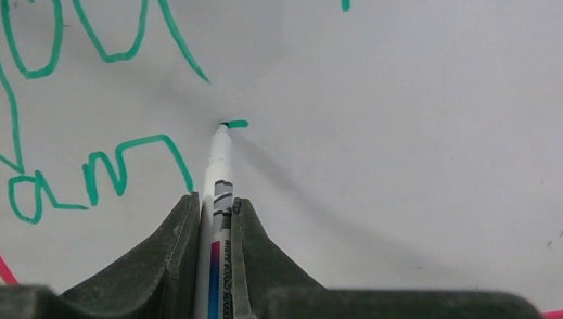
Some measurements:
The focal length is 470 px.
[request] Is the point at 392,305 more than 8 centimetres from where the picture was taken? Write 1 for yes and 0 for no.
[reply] 0
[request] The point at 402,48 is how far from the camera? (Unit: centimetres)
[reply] 17.7 centimetres
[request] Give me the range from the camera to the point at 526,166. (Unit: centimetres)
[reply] 21.1 centimetres
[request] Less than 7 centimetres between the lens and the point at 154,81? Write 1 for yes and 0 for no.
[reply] 0
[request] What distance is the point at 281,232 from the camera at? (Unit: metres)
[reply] 0.221 metres
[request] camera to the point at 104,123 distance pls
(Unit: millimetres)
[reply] 183 millimetres
